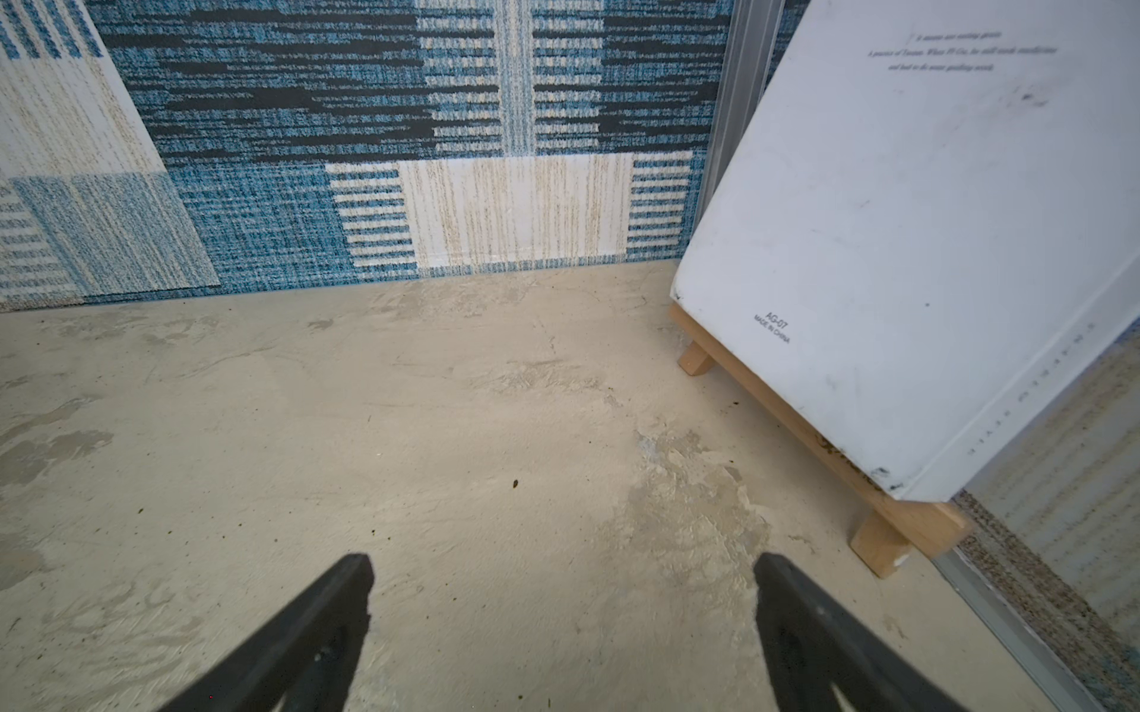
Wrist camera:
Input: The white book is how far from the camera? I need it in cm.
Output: 15.9
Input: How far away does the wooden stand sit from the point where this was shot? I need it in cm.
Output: 17.7
